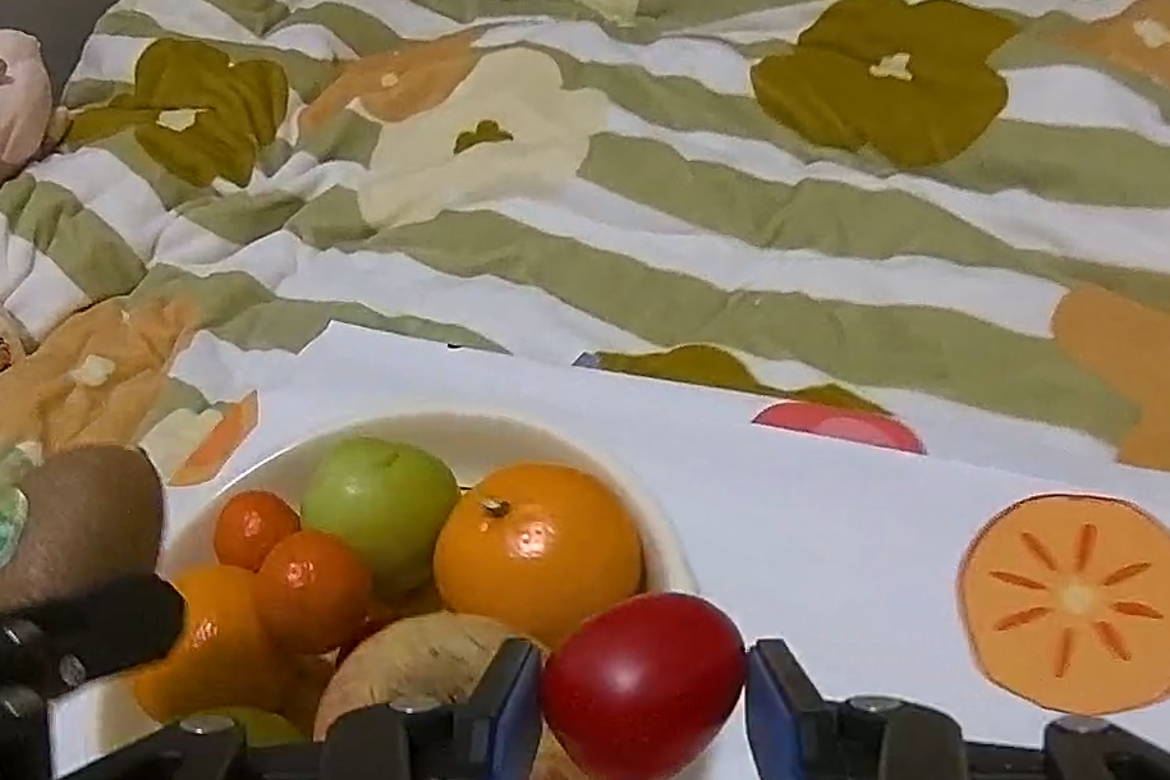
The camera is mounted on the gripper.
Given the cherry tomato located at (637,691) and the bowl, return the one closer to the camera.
The cherry tomato.
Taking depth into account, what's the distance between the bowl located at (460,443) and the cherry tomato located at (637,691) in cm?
21.8 cm.
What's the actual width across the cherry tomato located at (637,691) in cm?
3.1 cm.
